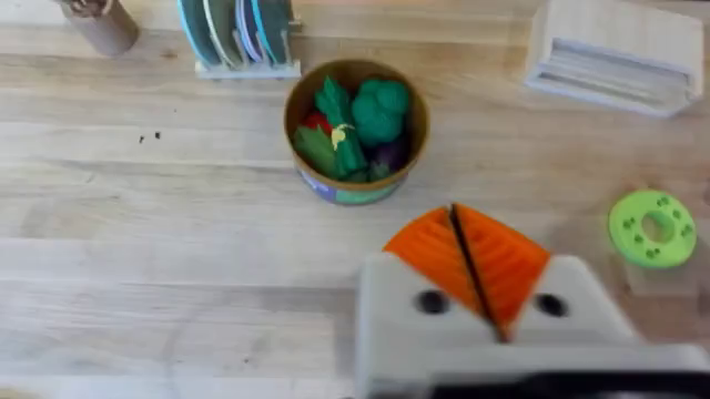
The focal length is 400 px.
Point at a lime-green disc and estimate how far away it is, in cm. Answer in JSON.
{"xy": [659, 249], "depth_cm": 43.7}
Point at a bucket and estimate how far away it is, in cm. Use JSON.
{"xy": [351, 71], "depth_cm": 41.3}
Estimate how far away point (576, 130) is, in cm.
49.6
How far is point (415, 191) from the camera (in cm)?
46.8
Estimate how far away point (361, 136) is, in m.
0.402
